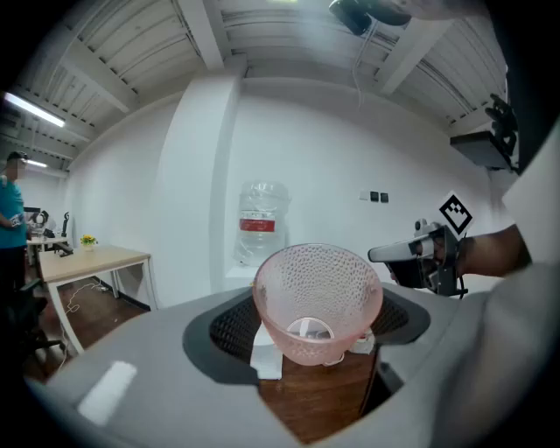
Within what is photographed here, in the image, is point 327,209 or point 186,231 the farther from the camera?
point 327,209

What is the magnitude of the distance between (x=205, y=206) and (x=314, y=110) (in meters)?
1.328

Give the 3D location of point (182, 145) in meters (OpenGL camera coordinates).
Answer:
(-0.733, 0.575, -0.755)

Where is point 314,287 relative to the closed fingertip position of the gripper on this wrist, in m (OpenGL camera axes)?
(0.022, -0.006, -0.004)

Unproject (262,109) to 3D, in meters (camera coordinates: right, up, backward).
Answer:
(-0.188, 1.087, -1.025)

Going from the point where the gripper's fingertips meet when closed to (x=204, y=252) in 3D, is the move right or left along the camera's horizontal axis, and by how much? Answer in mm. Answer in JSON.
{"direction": "left", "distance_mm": 499}

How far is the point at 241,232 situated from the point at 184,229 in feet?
1.472

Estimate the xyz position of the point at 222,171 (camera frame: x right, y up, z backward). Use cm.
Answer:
(-44.4, 39.4, -90.6)

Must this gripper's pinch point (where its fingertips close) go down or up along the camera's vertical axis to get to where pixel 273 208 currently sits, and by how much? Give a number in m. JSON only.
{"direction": "up", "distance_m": 0.124}

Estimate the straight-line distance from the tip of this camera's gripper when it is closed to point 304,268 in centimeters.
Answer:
1.9

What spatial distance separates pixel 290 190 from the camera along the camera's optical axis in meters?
1.039

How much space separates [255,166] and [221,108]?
54.1 cm

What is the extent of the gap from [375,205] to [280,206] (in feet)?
3.286

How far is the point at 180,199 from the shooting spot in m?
0.753

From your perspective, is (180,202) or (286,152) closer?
(180,202)

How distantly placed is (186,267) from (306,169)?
3.834ft

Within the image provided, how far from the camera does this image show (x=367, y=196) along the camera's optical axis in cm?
108.4

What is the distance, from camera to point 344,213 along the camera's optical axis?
3.504 ft

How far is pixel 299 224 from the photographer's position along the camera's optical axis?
3.422 feet

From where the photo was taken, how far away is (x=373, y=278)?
91 mm

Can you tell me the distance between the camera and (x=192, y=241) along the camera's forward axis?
29.69 inches

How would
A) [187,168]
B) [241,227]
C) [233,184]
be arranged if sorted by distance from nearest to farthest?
[241,227], [187,168], [233,184]

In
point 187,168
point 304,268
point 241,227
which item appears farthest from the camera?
point 187,168

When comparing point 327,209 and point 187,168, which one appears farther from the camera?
point 327,209

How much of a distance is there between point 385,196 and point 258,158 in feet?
4.090

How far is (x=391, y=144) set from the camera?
3.631ft

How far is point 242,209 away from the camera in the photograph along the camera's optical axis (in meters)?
0.650
